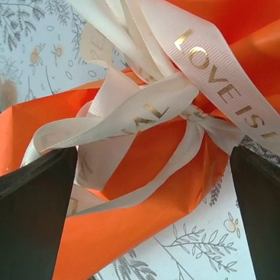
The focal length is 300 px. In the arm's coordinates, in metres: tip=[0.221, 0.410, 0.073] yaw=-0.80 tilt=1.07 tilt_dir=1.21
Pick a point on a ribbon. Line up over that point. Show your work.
Ribbon: at (216, 76)
Where the gripper would land: (165, 150)
Offset right in the picture ≈ 0.041 m
Offset up in the picture ≈ 0.032 m
Picture right, in the arm's axes = (cos(yaw), sin(yaw)) = (cos(-0.80), sin(-0.80)) = (0.697, -0.717)
Picture up, in the arm's axes = (-sin(yaw), cos(yaw)) = (0.717, 0.697)
Move = offset right * picture right + offset up * picture up = 0.041 * (0.697, -0.717) + 0.032 * (0.717, 0.697) = (0.052, -0.007) m
Goal = tip + move = (0.221, 0.410) + (0.052, -0.007) = (0.273, 0.403) m
Distance to move = sqrt(0.052^2 + (-0.007)^2) = 0.052 m
Lined up to begin with (within 0.02 m)? 0.052 >= 0.02, so no
